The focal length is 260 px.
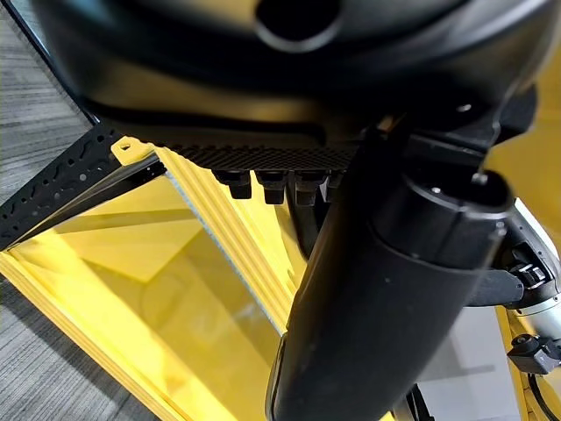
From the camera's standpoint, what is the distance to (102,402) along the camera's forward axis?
57.4 centimetres

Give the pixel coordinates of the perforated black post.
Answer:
[61,180]

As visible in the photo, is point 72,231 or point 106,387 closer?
point 72,231

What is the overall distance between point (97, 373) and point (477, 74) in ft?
2.629

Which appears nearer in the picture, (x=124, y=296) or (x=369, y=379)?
(x=369, y=379)

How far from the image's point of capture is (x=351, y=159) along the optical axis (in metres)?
0.067

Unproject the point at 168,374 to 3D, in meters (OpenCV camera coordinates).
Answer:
(-0.261, 0.319, 0.556)

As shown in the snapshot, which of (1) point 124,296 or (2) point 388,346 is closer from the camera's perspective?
(2) point 388,346

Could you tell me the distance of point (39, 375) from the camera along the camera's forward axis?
1.648 feet

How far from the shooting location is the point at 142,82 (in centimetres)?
4.6

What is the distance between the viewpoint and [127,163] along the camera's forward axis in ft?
1.013

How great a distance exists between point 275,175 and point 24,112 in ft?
2.946

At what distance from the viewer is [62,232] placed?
48.6cm

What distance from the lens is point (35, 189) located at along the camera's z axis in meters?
0.341

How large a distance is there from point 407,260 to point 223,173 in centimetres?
11.8

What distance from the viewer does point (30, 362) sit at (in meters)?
0.499

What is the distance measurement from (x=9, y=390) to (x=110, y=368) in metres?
0.176

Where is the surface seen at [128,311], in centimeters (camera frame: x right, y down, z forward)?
(-33.1, 17.9, 53.3)
